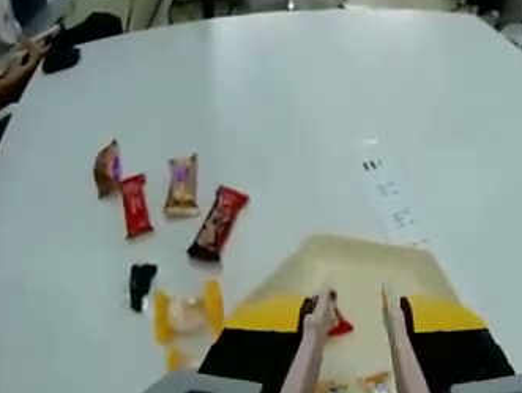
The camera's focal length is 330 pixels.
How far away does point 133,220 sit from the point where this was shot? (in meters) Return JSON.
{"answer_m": 0.354}
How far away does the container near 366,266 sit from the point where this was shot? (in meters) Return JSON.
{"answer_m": 0.312}
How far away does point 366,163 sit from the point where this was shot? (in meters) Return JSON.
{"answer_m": 0.403}
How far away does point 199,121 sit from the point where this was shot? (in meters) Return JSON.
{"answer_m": 0.461}
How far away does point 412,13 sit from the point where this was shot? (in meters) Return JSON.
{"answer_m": 0.701}
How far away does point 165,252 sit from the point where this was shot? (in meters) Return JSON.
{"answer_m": 0.343}
